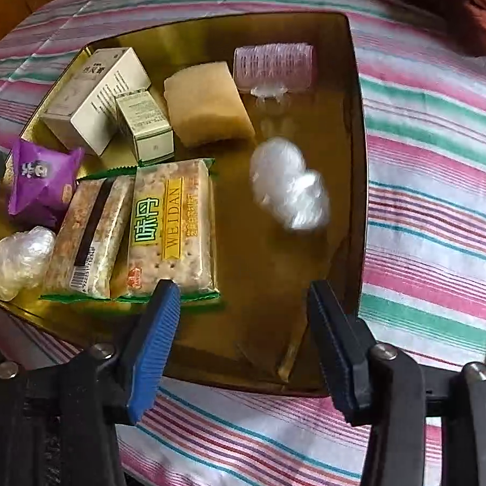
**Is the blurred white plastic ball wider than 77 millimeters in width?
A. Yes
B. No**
B

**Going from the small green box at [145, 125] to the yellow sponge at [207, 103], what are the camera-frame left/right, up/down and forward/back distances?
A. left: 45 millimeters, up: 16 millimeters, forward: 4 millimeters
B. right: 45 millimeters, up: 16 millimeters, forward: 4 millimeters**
B

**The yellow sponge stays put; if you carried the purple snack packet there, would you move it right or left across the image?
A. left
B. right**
B

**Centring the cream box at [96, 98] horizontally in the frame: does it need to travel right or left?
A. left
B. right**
B

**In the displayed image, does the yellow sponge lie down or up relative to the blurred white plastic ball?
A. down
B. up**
B

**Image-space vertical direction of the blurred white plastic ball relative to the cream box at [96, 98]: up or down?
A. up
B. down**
B

